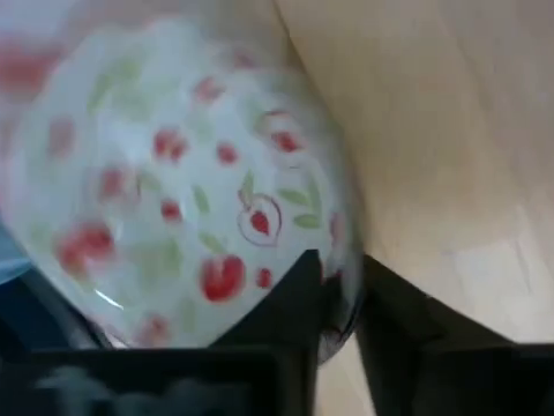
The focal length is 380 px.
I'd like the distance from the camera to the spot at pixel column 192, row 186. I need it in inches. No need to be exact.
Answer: 5 in
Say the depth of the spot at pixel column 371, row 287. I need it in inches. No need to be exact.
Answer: 3 in
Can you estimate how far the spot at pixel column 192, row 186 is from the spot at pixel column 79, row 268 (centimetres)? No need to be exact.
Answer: 6 cm
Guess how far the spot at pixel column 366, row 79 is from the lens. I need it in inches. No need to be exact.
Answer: 5 in
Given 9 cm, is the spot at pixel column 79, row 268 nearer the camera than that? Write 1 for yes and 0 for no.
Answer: 0
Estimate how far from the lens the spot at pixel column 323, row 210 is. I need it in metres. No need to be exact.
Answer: 0.11 m
